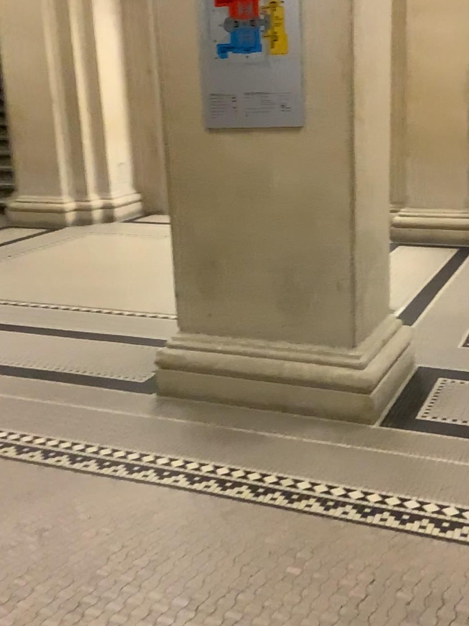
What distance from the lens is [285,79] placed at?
3.02m

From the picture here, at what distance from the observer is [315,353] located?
3.31 m

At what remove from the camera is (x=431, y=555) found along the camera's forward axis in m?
2.31

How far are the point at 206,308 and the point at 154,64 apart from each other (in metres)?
1.04

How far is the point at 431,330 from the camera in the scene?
4246 millimetres

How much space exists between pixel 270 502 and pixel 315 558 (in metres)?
0.35

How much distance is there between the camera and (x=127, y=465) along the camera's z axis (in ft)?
9.72

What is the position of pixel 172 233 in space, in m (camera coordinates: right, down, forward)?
(-0.26, -0.34, 3.42)

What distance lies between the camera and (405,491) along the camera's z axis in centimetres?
267

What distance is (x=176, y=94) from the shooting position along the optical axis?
324cm

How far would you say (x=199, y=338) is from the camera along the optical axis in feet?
11.5

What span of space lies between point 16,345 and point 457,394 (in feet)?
7.62

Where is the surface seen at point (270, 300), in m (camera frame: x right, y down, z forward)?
(0.15, -0.05, 3.33)

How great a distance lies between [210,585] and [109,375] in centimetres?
178

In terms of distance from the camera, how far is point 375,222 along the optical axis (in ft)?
11.3

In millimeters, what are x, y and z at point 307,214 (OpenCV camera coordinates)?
(292, -391, 3144)

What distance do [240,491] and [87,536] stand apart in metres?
0.53
